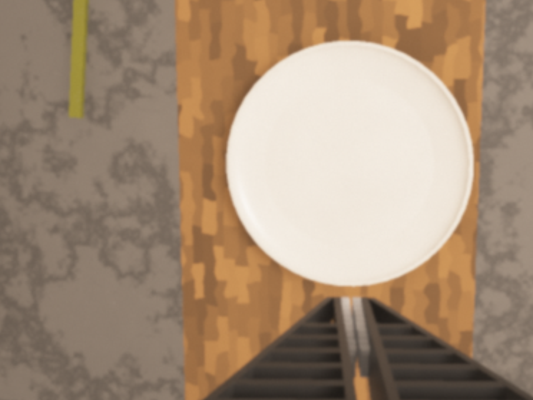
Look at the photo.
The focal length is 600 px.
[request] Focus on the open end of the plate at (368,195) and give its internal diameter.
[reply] Approx. 185 mm
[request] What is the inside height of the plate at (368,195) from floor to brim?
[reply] Approx. 11 mm
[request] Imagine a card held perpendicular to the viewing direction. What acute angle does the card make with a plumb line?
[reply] Approx. 75°
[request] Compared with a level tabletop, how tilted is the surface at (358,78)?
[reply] Approx. 8°
